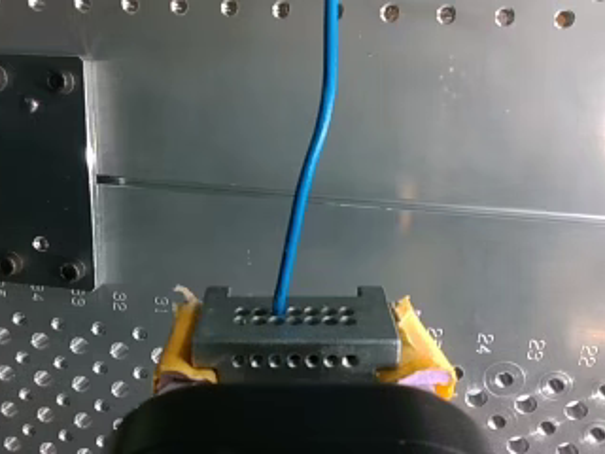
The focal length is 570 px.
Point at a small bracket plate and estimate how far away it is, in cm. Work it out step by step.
Pixel: (33, 106)
Endpoints: (28, 56), (44, 284)
Size in pixels = √((44 − 28)² + (284 − 56)²) = 229 px
Actual size ≈ 9.8 cm
Depth = focal length × actual size / size in pixels = 570 × 9.8 / 229 = 24.4 cm
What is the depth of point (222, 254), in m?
0.244
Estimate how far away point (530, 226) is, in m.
0.219
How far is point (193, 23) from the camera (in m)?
0.220
